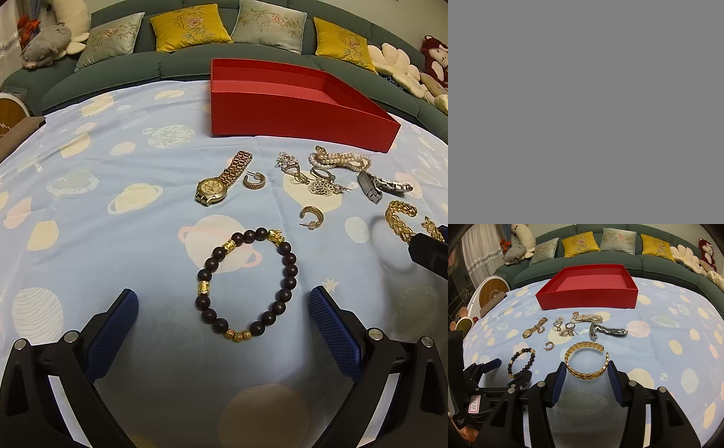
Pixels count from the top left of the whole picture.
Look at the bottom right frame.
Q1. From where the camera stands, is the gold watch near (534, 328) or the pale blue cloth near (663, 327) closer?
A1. The pale blue cloth.

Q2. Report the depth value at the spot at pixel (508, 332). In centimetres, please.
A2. 23.4 cm.

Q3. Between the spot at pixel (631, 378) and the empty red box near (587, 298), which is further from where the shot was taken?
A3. The empty red box near (587, 298).

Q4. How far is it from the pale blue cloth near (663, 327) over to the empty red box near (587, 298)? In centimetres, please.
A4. 17.4 cm.

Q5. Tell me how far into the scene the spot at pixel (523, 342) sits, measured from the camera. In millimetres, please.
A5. 201 mm.

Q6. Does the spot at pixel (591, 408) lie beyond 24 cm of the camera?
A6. No.

